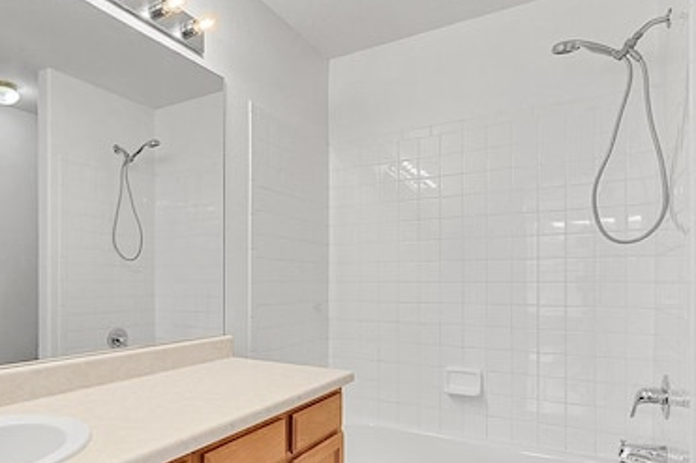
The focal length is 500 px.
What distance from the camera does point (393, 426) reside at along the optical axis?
2722 mm

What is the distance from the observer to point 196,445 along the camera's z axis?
3.15 feet

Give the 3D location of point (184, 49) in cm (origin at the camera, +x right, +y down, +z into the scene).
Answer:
(-66, -71, 194)

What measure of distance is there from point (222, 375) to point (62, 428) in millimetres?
700

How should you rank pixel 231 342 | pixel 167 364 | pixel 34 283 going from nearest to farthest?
pixel 34 283 → pixel 167 364 → pixel 231 342

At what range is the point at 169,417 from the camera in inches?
42.4

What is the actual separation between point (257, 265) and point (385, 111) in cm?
125

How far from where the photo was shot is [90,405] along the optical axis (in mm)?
1142

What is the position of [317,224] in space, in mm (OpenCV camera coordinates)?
(-201, -31, 2917)

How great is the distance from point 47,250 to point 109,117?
1.70 feet

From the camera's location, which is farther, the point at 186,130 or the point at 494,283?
the point at 494,283

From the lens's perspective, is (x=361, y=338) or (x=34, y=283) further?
(x=361, y=338)

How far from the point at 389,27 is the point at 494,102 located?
684 mm

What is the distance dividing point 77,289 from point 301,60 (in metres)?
1.89

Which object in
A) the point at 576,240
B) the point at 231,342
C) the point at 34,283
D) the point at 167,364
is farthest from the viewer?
the point at 576,240

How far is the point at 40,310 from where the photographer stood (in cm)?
126

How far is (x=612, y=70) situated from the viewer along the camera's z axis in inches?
101

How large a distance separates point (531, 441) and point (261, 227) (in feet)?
5.45

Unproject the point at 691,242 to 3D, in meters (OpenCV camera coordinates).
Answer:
(0.94, 0.05, 1.59)

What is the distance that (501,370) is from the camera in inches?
102

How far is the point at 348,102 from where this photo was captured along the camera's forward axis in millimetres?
3097

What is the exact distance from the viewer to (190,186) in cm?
192
